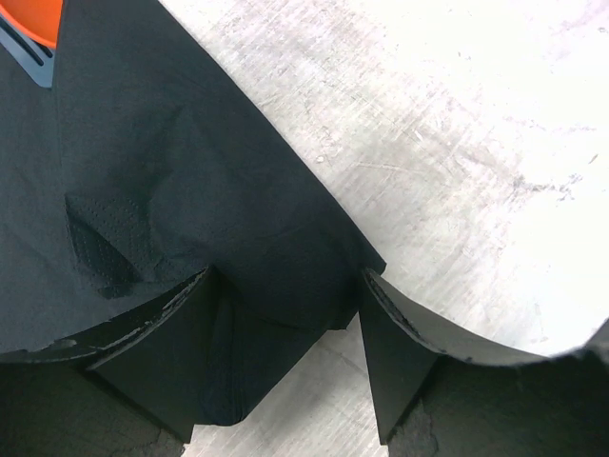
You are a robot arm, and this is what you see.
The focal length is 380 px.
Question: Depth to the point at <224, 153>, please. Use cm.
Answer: 15.0 cm

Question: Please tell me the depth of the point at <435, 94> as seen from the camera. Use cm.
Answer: 16.2 cm

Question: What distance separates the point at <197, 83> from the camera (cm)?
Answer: 15.0 cm

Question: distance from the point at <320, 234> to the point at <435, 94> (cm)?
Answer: 7.9 cm

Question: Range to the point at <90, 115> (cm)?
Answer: 14.5 cm

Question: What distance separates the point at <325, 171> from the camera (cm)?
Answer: 15.8 cm

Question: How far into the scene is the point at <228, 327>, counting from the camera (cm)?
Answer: 15.2 cm

